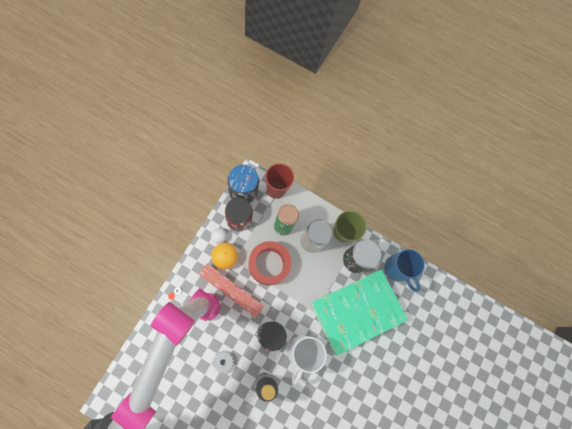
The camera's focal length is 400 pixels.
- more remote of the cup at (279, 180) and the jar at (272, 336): the cup
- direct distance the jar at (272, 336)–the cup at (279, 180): 431 mm
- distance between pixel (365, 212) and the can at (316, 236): 1018 mm
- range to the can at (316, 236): 997 mm
